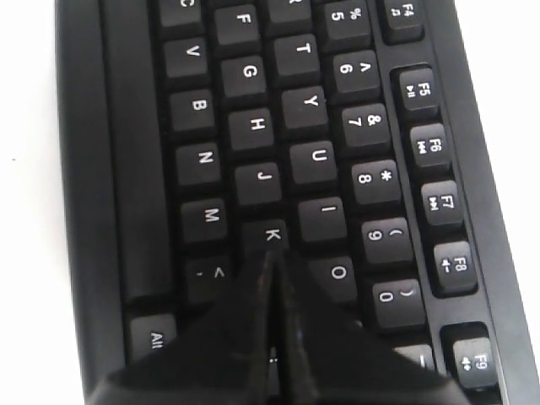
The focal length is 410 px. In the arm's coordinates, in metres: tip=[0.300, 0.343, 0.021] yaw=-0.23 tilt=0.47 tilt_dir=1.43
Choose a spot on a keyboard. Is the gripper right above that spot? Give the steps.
Keyboard: pixel (234, 128)
Spot straight below the gripper: (275, 294)
Error right in the image ≈ -0.015 m
Error up in the image ≈ 0.056 m
Image right, in the arm's axes = (cos(yaw), sin(yaw)) = (cos(-0.23), sin(-0.23)) = (0.974, -0.228)
Image up, in the arm's axes = (-sin(yaw), cos(yaw)) = (0.228, 0.974)
Move = error right × image right + error up × image up = -0.015 × (0.974, -0.228) + 0.056 × (0.228, 0.974) = (-0.002, 0.058) m
Goal = tip + move = (0.300, 0.343) + (-0.002, 0.058) = (0.298, 0.401) m
Distance to move = √((-0.002)² + 0.058²) = 0.058 m
Lined up (within 0.02 m)? 0.058 ≥ 0.02, so no
